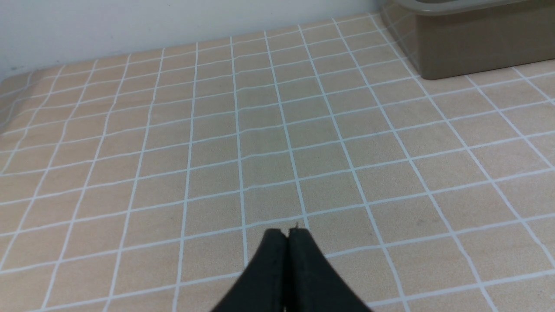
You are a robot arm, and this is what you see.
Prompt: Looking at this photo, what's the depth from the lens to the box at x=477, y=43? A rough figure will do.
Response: 36 cm

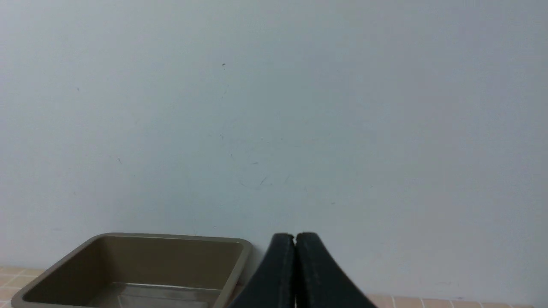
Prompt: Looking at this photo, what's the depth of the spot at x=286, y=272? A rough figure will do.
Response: 9 cm

